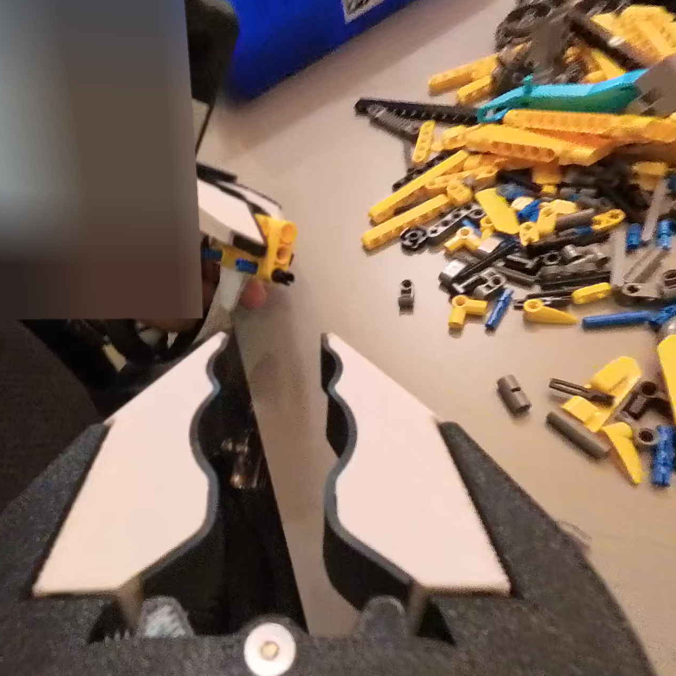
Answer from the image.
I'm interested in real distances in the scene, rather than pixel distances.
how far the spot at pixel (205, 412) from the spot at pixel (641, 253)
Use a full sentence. The vector from the spot at pixel (205, 412) to the spot at pixel (641, 253) has a length of 9.0 inches.
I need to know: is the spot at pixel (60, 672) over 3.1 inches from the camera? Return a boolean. False
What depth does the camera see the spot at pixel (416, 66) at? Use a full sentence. The spot at pixel (416, 66) sits 15.1 inches from the camera.
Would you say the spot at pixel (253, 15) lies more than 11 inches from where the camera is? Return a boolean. True
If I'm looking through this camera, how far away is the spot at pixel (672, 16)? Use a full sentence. The spot at pixel (672, 16) has a depth from the camera of 12.7 inches.
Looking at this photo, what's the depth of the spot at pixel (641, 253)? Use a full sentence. The z-distance from the camera to the spot at pixel (641, 253) is 9.2 inches.
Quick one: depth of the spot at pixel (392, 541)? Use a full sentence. The distance between the lens and the spot at pixel (392, 541) is 2.7 inches.
